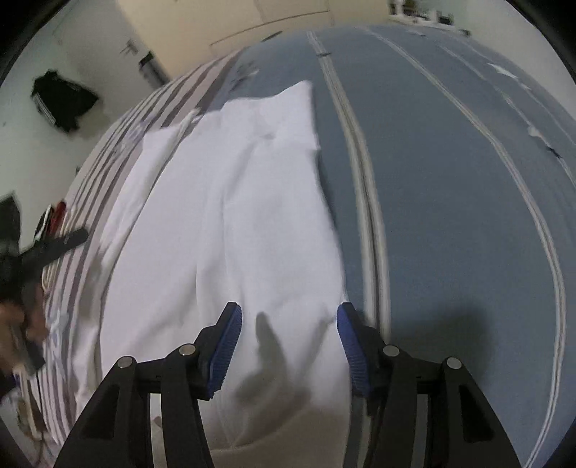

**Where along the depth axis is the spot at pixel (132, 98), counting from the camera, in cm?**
154.8 cm.

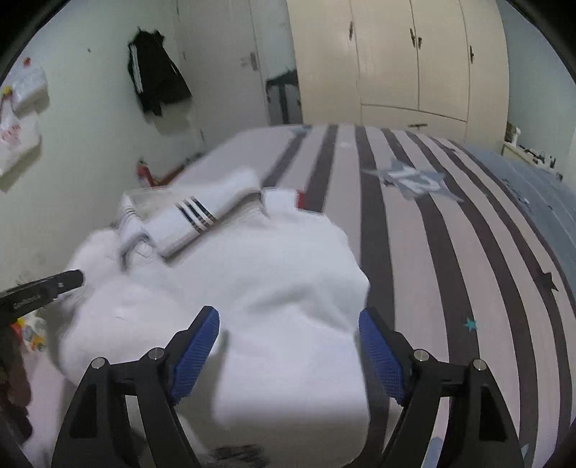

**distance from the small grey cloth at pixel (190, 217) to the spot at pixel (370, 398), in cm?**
22.1 cm.

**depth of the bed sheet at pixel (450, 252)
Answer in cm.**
26.2 cm.

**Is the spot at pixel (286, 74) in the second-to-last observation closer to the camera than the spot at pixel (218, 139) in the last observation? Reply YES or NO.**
YES.

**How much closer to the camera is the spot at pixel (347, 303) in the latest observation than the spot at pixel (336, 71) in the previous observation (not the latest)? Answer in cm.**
17.8 cm.

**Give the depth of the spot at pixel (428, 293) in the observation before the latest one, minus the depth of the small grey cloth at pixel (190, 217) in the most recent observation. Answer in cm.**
-4.5 cm.

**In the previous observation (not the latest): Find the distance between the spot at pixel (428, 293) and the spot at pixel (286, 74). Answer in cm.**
47.5 cm.

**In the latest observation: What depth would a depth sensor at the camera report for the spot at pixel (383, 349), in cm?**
7.7 cm.

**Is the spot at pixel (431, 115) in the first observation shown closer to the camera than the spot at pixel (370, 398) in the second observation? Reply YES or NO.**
NO.

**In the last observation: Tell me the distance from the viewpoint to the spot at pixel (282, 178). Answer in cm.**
47.9 cm.

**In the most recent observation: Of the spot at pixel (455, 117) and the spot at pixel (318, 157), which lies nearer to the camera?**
The spot at pixel (318, 157).

